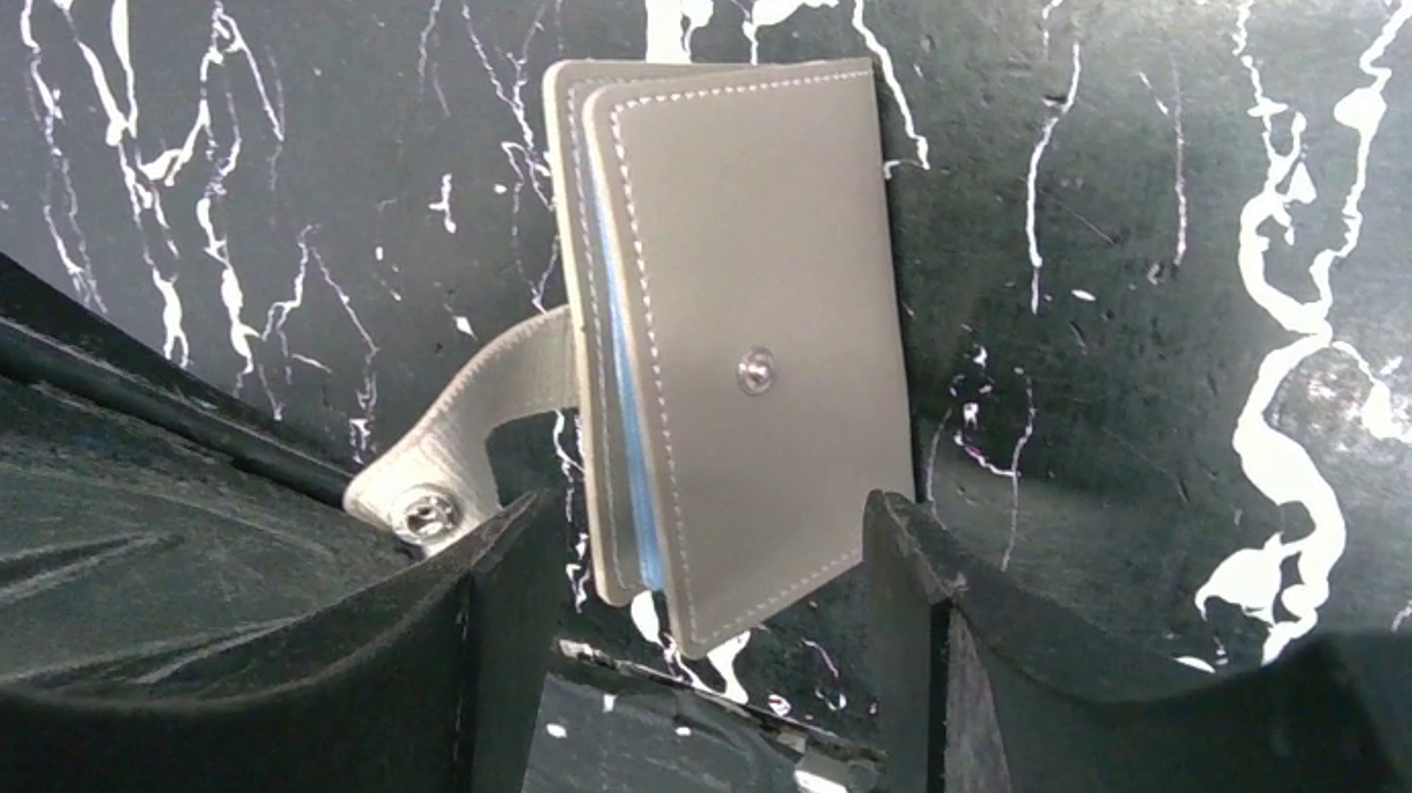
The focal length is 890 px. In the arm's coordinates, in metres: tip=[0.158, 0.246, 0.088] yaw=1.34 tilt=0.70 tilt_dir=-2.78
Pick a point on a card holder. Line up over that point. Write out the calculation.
Card holder: pixel (732, 375)
Where the gripper would land: (761, 467)
Offset right in the picture: about -0.005 m
Offset up in the picture: about 0.018 m
Picture right, in the arm's axes = (cos(yaw), sin(yaw)) = (cos(1.34), sin(1.34)) = (0.229, 0.973)
Picture up, in the arm's axes = (-sin(yaw), cos(yaw)) = (-0.973, 0.229)
Move = offset right * picture right + offset up * picture up = -0.005 * (0.229, 0.973) + 0.018 * (-0.973, 0.229) = (-0.019, -0.001) m
Target = tip + move = (0.158, 0.246) + (-0.019, -0.001) = (0.139, 0.245) m
Length of the move = sqrt((-0.019)^2 + (-0.001)^2) = 0.019 m
Lined up before the move (within 0.02 m)? 0.019 < 0.02, so yes
